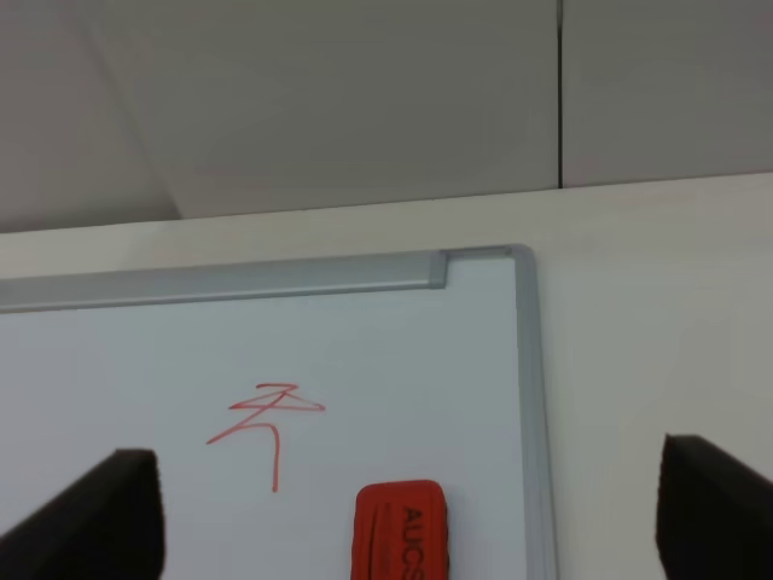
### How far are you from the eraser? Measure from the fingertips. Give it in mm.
350 mm.

